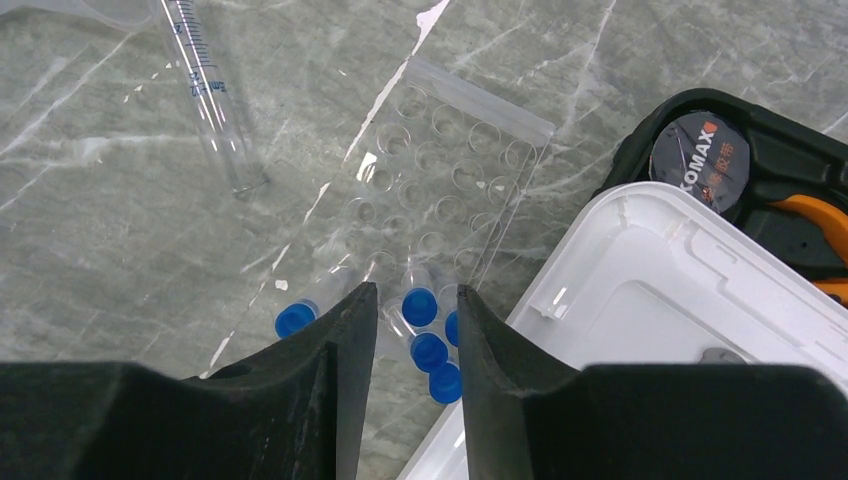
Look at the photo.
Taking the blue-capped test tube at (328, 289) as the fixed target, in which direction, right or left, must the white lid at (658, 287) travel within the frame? left
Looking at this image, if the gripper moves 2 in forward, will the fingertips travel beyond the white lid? Yes
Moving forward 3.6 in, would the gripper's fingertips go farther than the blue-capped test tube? Yes
